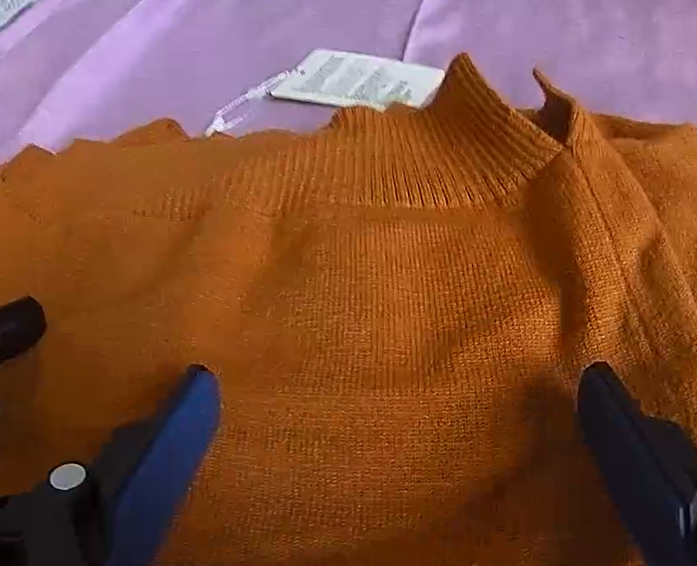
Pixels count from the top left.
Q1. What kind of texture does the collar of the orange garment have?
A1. Vertical knitted ribbing

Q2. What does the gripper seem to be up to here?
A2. It seems to be handling or arranging an orange garment laid on a purple cloth.

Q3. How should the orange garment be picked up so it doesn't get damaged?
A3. Grip it gently and avoid pulling hard, so the fabric doesn't stretch or snag.

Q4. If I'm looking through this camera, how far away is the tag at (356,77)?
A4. 9.7 inches

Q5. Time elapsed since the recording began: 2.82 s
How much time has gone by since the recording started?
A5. 2.82 seconds

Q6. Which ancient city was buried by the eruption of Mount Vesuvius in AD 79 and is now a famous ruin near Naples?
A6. Pompeii

